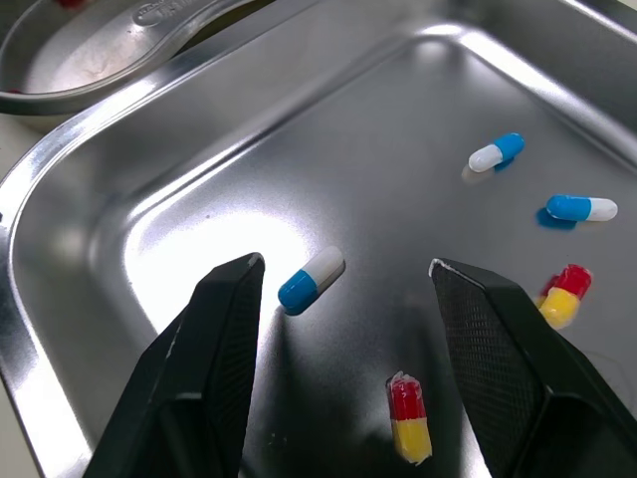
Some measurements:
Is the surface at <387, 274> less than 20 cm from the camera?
Yep.

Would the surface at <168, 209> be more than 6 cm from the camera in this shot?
Yep.

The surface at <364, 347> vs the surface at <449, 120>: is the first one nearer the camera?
Yep.

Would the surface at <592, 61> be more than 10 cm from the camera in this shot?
Yep.

